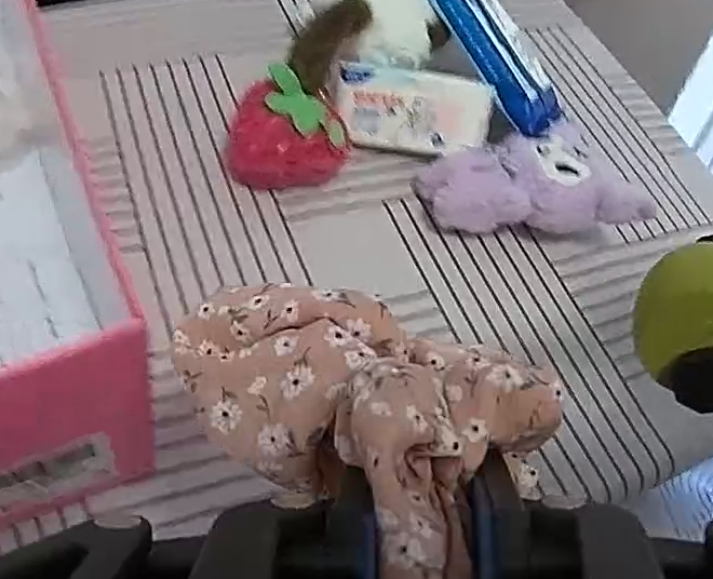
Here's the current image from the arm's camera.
The depth of the point at (x=197, y=465) is 12.5 inches.
Seen from the camera, the point at (x=102, y=41) lies at a depth of 18.1 inches.
The estimated depth of the point at (x=616, y=265) from the camera is 16.6 inches.
The point at (x=490, y=411) sits deeper in the scene than the point at (x=170, y=571), by 2.1 inches.
In the real scene, the point at (x=551, y=525) and the point at (x=512, y=66) are separated by 14.1 inches, point to point.
The camera is separated from the point at (x=551, y=525) by 4.4 inches.
The z-distance from the camera to the point at (x=512, y=66) is 16.9 inches.
The actual distance between the point at (x=102, y=41) and the point at (x=197, y=465) is close to 11.0 inches.
